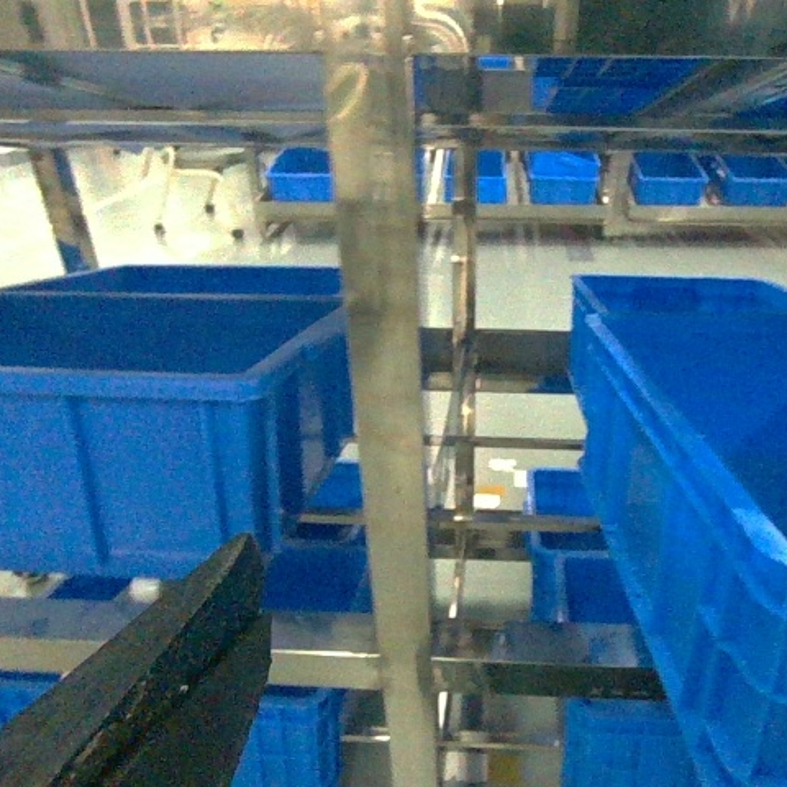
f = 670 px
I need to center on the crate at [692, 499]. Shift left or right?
Aligning the TCP with the crate at [692, 499] requires a shift to the right.
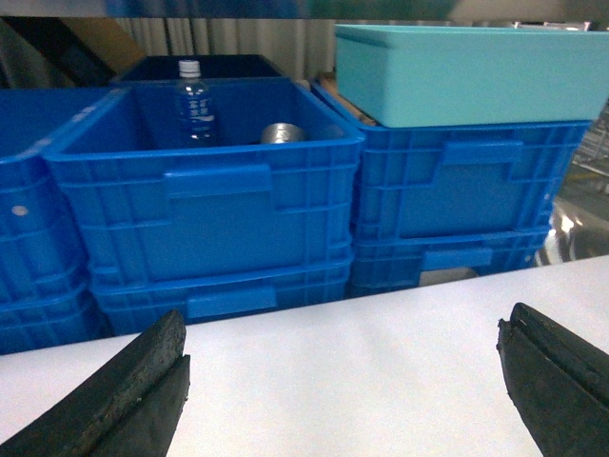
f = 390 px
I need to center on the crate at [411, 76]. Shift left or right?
Aligning the TCP with the crate at [411, 76] requires a shift to the right.
